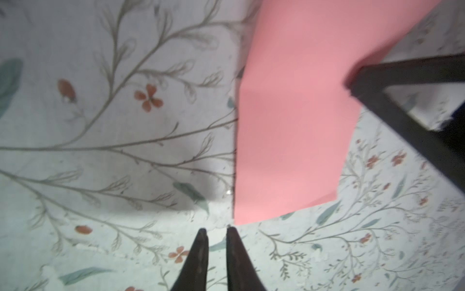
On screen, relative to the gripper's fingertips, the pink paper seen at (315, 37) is higher.
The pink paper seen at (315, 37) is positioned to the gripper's right.
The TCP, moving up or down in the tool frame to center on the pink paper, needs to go 4 inches up.
